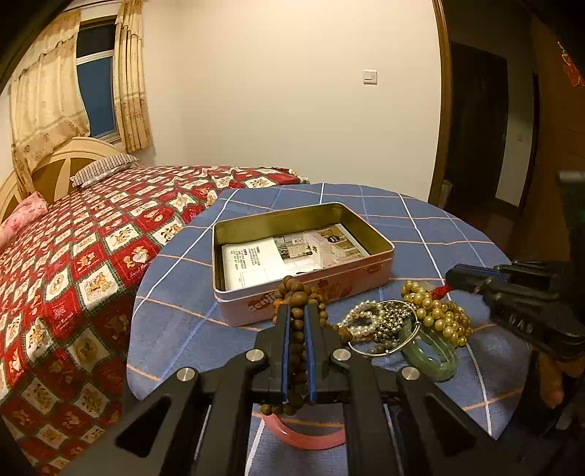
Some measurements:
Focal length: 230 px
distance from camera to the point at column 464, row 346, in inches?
I'd say 6.5in.
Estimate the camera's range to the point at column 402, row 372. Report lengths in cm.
Depth: 6.2cm.
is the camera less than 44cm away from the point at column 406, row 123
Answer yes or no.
No.
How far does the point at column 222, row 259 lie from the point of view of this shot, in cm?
Around 30.2cm.
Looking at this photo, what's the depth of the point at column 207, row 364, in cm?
16.9cm from the camera.
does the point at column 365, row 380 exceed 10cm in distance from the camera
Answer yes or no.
No.
